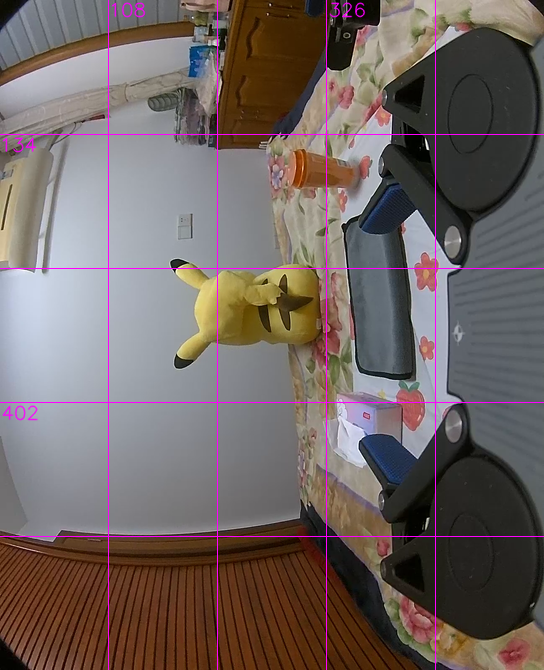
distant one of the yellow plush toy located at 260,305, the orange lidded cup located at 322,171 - the yellow plush toy
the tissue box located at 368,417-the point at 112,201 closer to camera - the tissue box located at 368,417
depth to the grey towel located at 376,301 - 518 millimetres
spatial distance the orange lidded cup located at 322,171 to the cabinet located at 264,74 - 1194 millimetres
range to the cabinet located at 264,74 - 1169 millimetres
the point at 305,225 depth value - 931 millimetres
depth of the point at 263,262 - 1900 millimetres
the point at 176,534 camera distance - 1613 millimetres
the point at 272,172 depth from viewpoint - 1141 millimetres
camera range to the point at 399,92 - 72 millimetres
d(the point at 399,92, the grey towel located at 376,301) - 461 millimetres
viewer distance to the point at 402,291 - 447 millimetres
